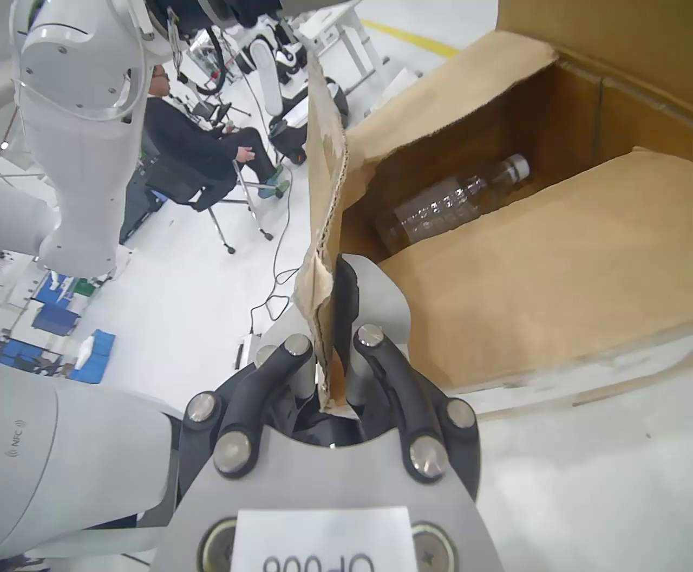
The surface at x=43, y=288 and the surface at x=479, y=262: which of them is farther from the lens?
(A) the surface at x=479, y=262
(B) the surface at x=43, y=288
B
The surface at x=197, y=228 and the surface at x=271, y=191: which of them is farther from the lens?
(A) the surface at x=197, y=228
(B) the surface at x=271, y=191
A
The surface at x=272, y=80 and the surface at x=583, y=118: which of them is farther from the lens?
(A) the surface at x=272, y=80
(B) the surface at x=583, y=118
A
